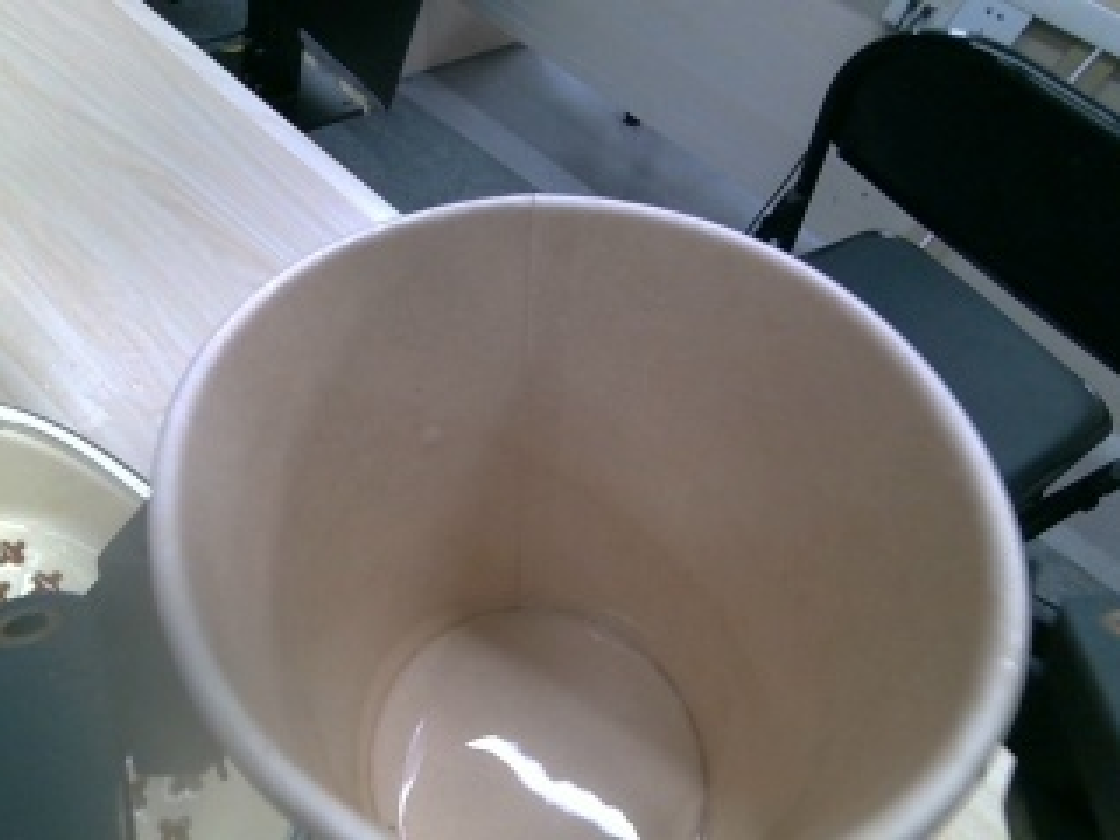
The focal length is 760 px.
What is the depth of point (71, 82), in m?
0.477
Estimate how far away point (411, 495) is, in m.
0.129
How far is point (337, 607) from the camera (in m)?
0.118
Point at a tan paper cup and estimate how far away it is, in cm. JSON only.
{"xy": [589, 572], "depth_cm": 15.6}
